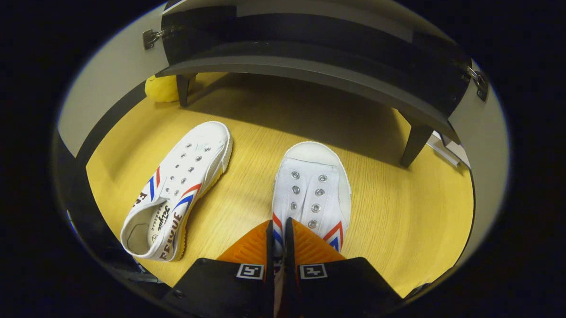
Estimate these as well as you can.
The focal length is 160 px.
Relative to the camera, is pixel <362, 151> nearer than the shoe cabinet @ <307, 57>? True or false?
False

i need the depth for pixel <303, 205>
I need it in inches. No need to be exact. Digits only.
5

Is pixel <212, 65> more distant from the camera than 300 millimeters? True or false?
False

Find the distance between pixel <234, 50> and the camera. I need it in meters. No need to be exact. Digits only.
0.18

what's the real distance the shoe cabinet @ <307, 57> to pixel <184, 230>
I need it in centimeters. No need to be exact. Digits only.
28

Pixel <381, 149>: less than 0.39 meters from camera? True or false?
True

